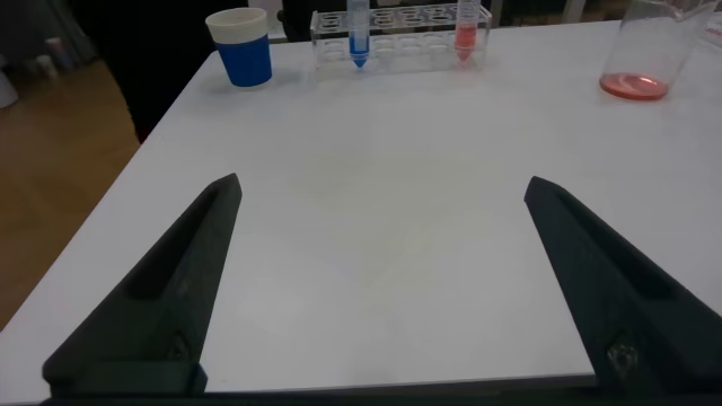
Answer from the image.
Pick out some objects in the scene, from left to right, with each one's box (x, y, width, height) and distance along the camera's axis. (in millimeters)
- blue and white cup: [205, 8, 67, 80], 447 mm
- clear plastic tube rack: [310, 3, 181, 76], 578 mm
- tube with blue liquid: [347, 0, 23, 69], 469 mm
- tube with red liquid: [455, 0, 26, 62], 479 mm
- clear beaker: [599, 0, 120, 100], 377 mm

